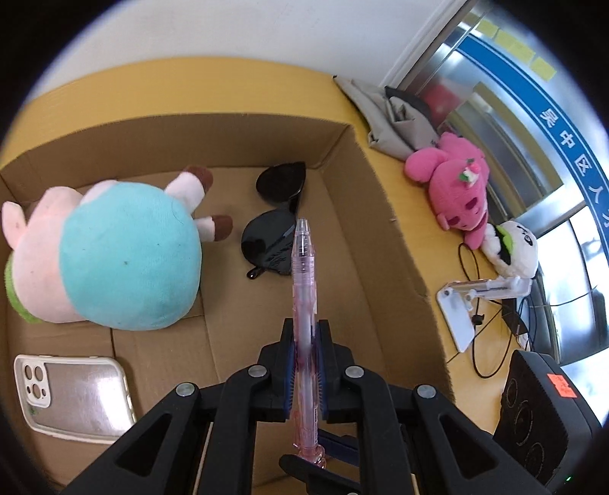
1. What's the range from the camera to the point at [168, 142], in millimetres?
181 mm.
2. For this image, determine the depth of the point at [400, 285]. Give it in millimetres.
206 mm.
3. How far off is the point at [493, 264] from whoever took this picture, in millimetres?
411 mm.
4. Where along the depth axis is the point at [350, 440], counting from the camera, in millimetres?
115 mm.
5. How far is it from the point at [493, 264] over to the point at [377, 199], in millimetres?
414 mm.
6. which of the point at [223, 379] and the point at [349, 277] does the camera see from farther away
The point at [349, 277].
7. I want to know how far the point at [377, 199] is from the camera. Give it in millimetres.
220 mm.
